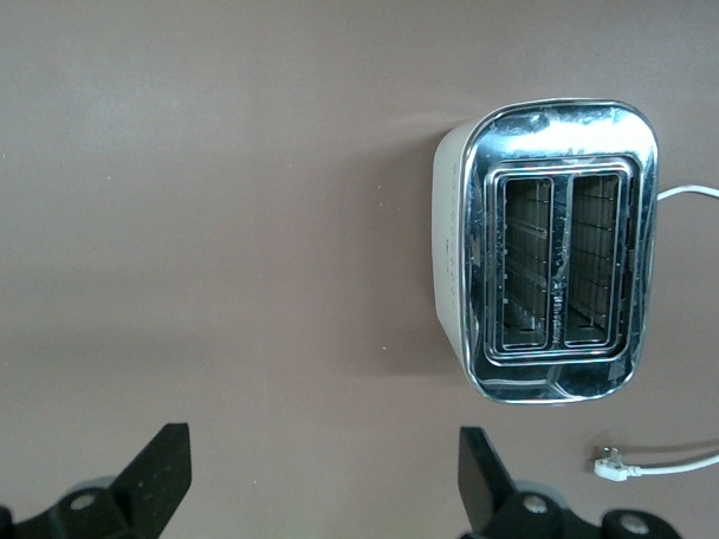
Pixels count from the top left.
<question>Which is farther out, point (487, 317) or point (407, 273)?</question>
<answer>Point (407, 273)</answer>
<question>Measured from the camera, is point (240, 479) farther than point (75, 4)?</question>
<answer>Yes</answer>
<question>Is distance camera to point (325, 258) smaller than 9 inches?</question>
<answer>No</answer>
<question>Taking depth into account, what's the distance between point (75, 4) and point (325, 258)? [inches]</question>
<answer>Approximately 15.2 inches</answer>
